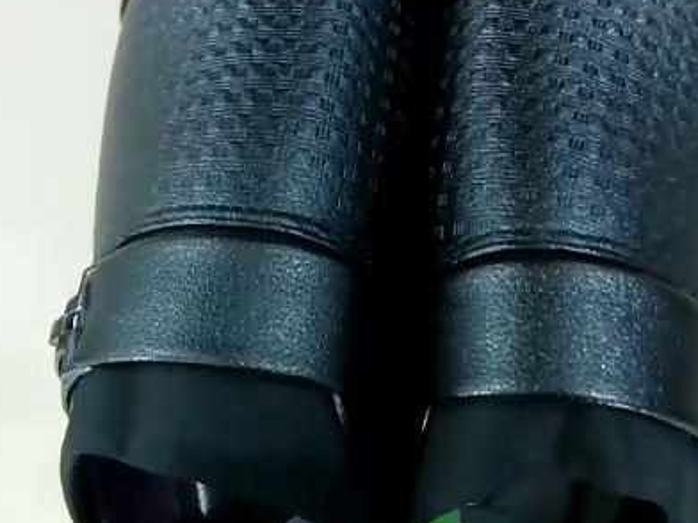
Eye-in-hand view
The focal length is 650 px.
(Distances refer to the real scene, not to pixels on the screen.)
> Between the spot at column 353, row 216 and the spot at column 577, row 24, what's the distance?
Approx. 56mm.
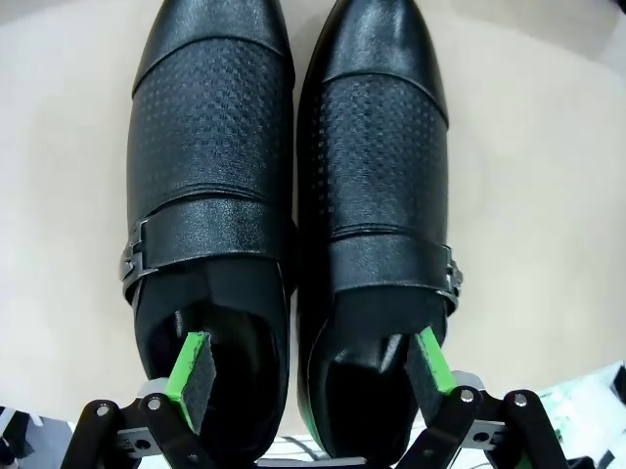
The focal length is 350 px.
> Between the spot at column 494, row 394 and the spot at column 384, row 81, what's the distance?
Approx. 335mm.
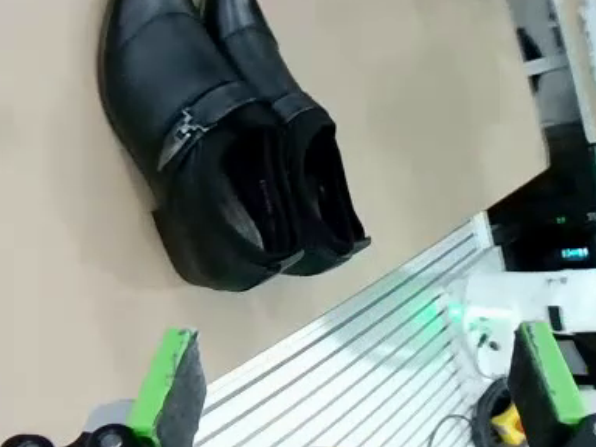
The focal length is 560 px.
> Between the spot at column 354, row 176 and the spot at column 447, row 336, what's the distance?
Approx. 466mm.
